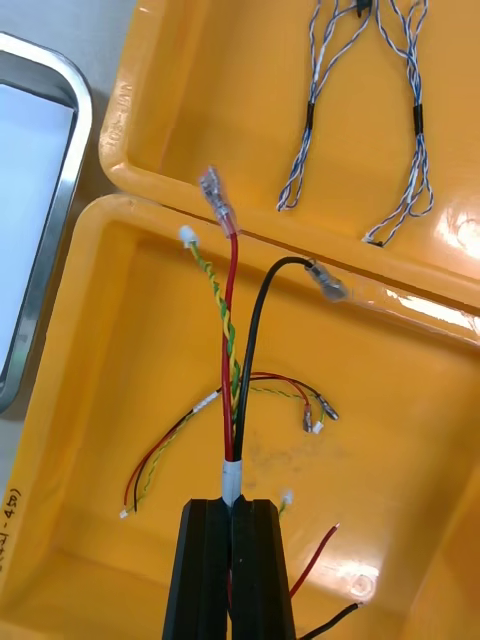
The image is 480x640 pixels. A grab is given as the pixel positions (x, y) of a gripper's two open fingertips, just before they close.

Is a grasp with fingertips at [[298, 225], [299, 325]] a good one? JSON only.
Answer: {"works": true}

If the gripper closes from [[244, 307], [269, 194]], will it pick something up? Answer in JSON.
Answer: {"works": false, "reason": "blocked"}

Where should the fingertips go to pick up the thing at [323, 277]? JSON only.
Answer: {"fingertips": [[291, 304], [310, 241]]}

